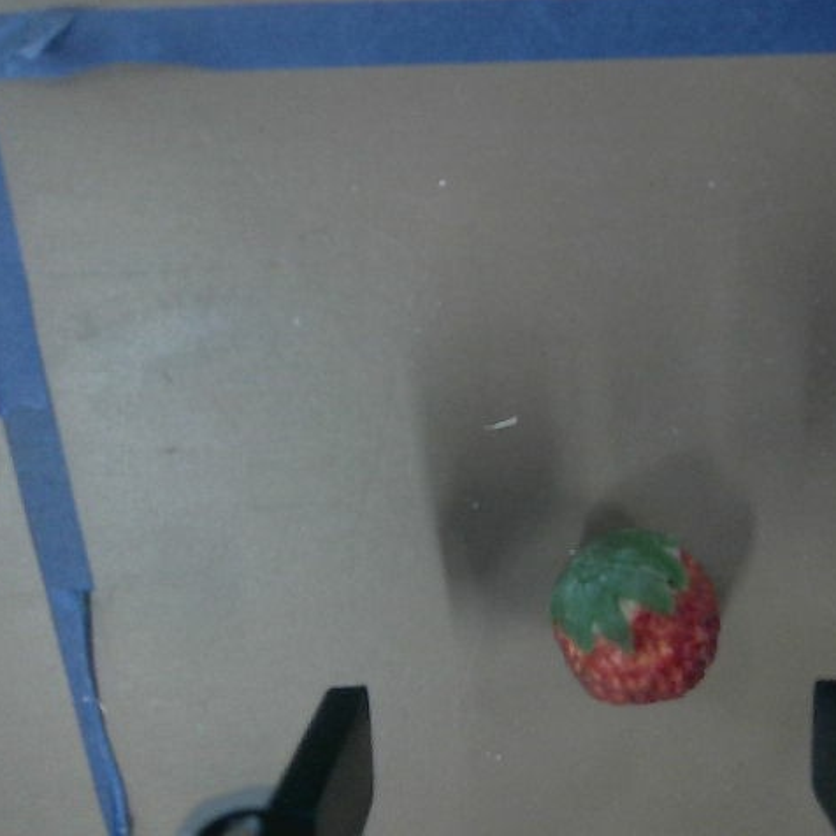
Prompt: Am I, at my fingertips, closer than 4 centimeters to the strawberry? Format: JSON
Response: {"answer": true}

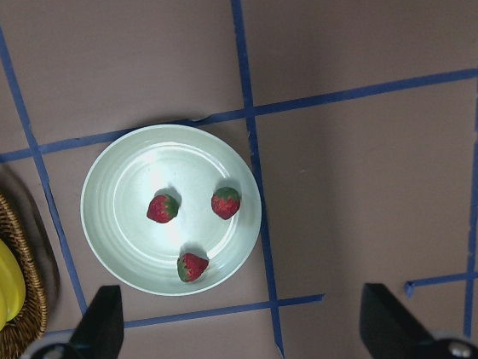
Prompt: Am I, at my fingertips, closer than 53 centimeters to the plate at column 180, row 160? Format: JSON
Response: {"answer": true}

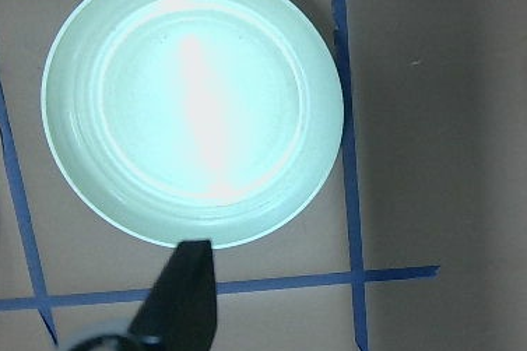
Prompt: Am I, at my fingertips, closer than 21 centimeters to the plate at column 193, row 108? Format: JSON
Response: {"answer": false}

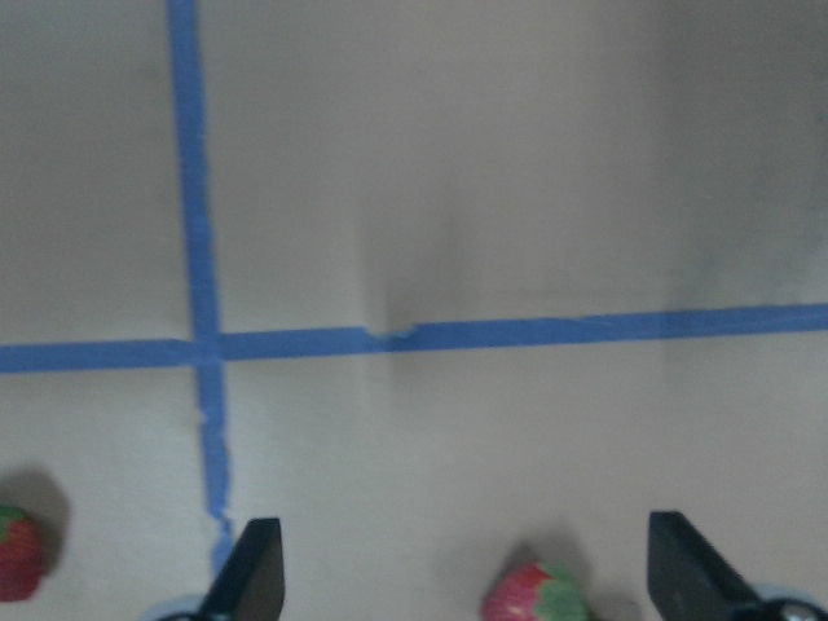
Prompt: Am I, at my fingertips, closer than 11 centimeters to the strawberry at column 21, row 553? Format: JSON
Response: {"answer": false}

